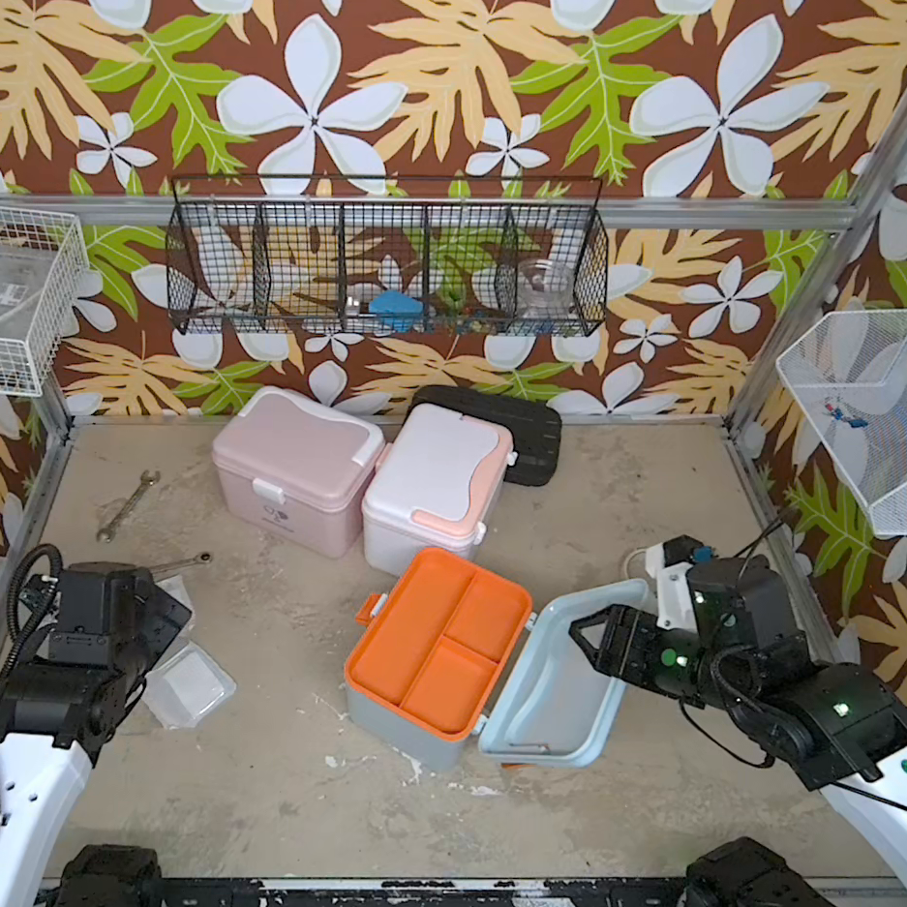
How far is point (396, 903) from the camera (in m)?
0.78
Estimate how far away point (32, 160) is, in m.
0.91
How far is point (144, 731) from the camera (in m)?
0.89
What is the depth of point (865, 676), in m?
0.50
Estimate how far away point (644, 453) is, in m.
1.20
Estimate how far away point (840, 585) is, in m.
1.01
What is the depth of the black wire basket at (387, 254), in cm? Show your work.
Edges: (387, 176), (387, 333)
Physical span ≈ 21.1 cm
Span in the image = 333 − 176 = 157 px
Focal length ≈ 710 px
Distance from the camera = focal length × physical span / span in the image = 710 × 21.1 / 157 = 95.4 cm
